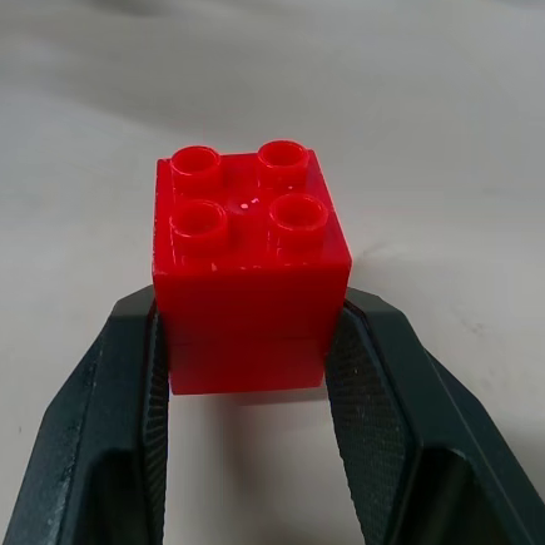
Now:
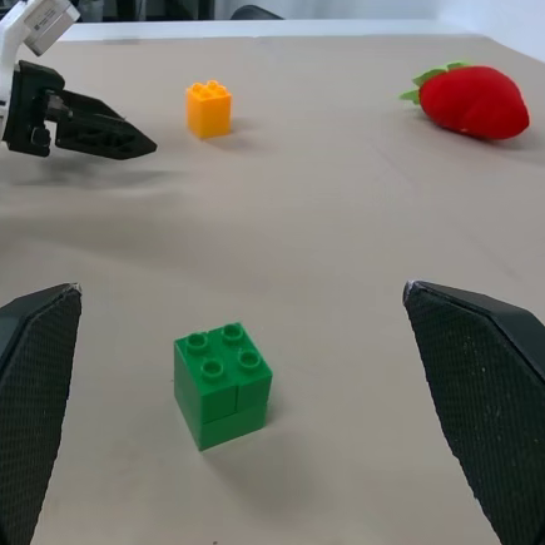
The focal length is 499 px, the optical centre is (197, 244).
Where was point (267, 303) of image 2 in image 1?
[327, 21]
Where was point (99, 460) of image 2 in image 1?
[90, 167]
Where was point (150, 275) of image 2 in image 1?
[184, 3]
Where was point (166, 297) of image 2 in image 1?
[198, 21]
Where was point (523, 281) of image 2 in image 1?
out of view
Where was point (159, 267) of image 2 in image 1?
out of view
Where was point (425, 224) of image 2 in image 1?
out of view
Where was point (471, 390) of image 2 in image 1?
on the gripper
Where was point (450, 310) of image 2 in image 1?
on the gripper
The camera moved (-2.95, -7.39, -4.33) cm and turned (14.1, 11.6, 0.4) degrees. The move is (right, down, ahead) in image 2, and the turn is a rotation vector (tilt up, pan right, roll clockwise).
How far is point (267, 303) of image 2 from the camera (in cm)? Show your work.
In image 1: (327, 21)
Lens distortion: small
Corrected for the turn = (327, 21) rotated by (-14.1, -11.6, -0.4) degrees = (216, 160)
Disparity in y = 160 − 303 = -143 px
Pixels from centre = 160 − 244 = -84 px
Depth = (focal length × move down − pixels from centre × move ahead) ÷ disparity = (499 × (-7.39) − (-84) × (-4.33)) ÷ (-143) = (-3687.61 − 363.72) ÷ (-143) = -4051.33 ÷ (-143) = 28.3 cm
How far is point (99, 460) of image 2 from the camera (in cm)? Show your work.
In image 1: (90, 167)
Lens distortion: small
Corrected for the turn = (90, 167) rotated by (-14.1, -11.6, -0.4) degrees = (-21, 291)
Disparity in y = 291 − 460 = -169 px
Pixels from centre = 291 − 244 = 47 px
Depth = (focal length × move down − pixels from centre × move ahead) ÷ disparity = (499 × (-7.39) − 47 × (-4.33)) ÷ (-169) = (-3687.61 − (-203.51)) ÷ (-169) = -3484.1 ÷ (-169) = 20.6 cm
